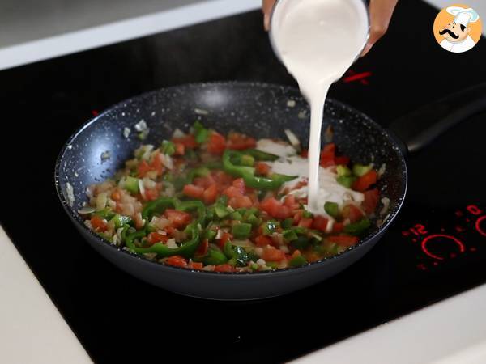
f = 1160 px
Operator: Compare the depth of the pan rim at (212, 273) and the green bell pepper piece at (251, 173). Which is farther?
Robot: The green bell pepper piece
Operator: wondering how long the pan rim at (212, 273) is
Robot: 10.5 in
Operator: How far into the scene is the red indicator light at (441, 236), counting from the camera?
Robot: 37.7 in
Operator: Okay, and how long is the red indicator light at (441, 236)?
Robot: 1.3 in
